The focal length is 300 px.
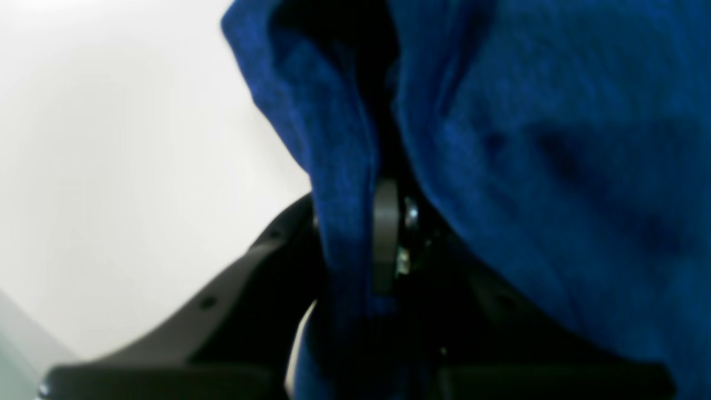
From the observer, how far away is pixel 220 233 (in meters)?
0.184

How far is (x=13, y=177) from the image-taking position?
211 millimetres
